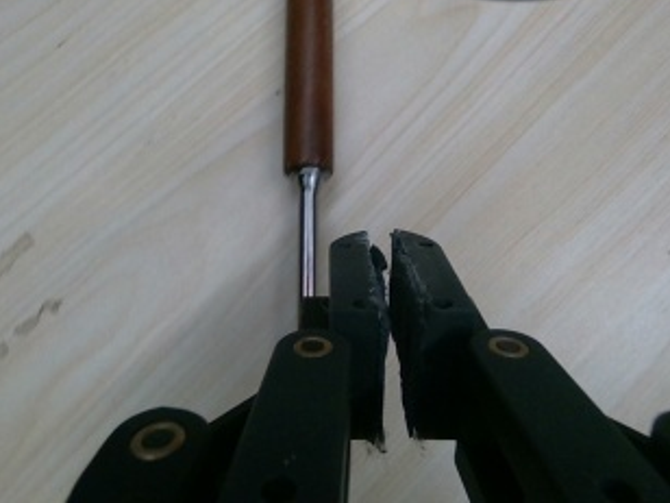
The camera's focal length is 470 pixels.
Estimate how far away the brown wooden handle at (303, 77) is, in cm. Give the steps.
Real span ≈ 1.6 cm
Opposite edges: (286, 77), (331, 77)
Span in pixels = 331 − 286 = 45 px
Distance from the camera = focal length × real span / span in pixels = 470 × 1.6 / 45 = 16.7 cm
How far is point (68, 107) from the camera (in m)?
0.18
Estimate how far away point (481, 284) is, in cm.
16.1
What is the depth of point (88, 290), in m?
0.17
